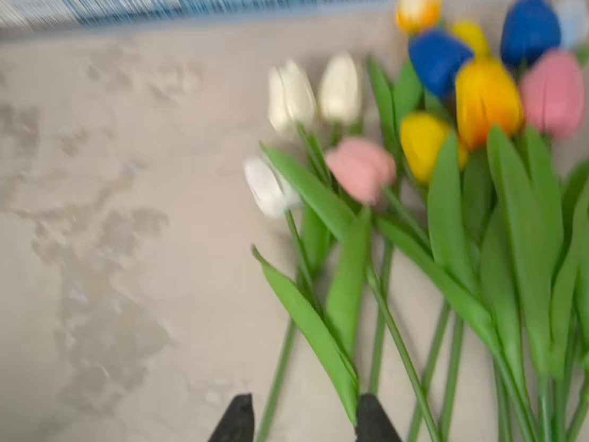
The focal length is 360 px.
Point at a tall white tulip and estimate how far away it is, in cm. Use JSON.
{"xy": [290, 93], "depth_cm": 24.3}
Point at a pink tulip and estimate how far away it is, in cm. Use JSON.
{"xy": [361, 164], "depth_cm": 22.4}
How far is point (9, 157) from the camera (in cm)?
34.4
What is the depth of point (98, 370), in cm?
26.2
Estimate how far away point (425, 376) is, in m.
0.216
